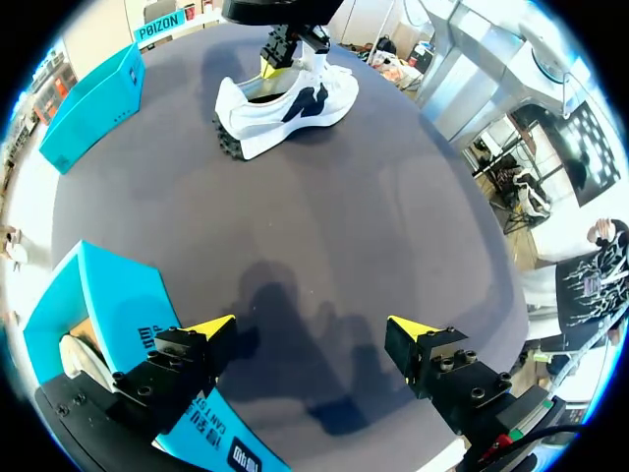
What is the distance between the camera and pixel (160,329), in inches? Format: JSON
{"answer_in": 6.4}
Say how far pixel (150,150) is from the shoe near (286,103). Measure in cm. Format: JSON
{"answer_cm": 26.1}
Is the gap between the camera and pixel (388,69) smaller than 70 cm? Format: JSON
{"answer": false}
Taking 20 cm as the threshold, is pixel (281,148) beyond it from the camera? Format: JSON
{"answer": true}
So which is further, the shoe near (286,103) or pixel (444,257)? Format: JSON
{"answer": "pixel (444,257)"}
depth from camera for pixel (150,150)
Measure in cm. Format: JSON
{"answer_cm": 26.6}
